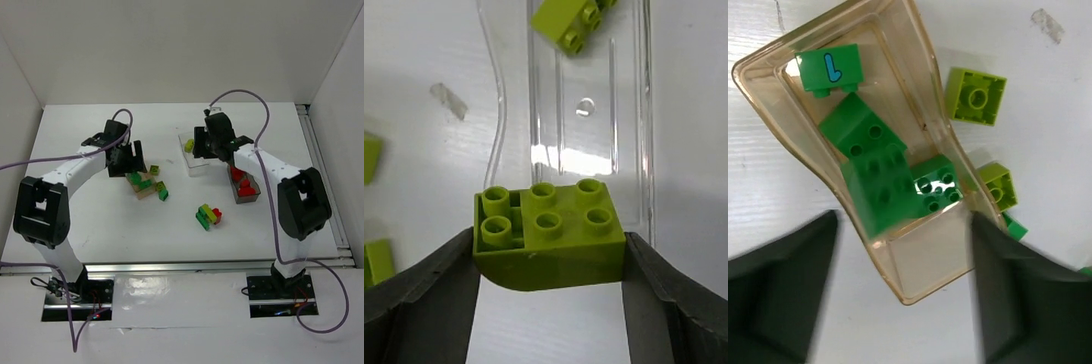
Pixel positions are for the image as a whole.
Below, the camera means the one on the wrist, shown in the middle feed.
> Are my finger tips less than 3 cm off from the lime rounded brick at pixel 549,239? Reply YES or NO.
YES
